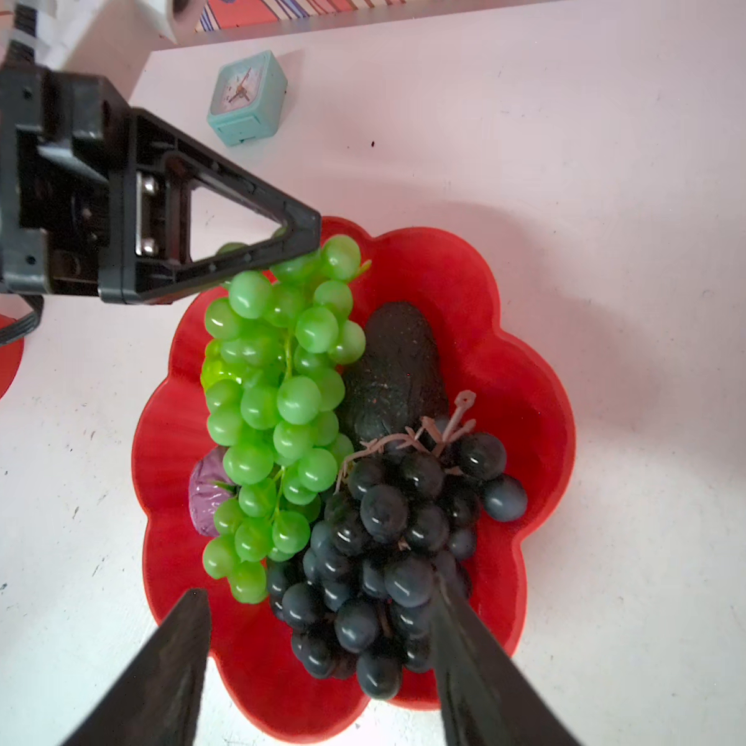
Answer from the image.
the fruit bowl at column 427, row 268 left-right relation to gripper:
right
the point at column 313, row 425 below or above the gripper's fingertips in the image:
above
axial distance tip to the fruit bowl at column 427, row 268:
17.6cm
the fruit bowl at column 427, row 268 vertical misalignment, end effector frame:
up: 3.1cm
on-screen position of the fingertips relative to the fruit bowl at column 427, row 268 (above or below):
below
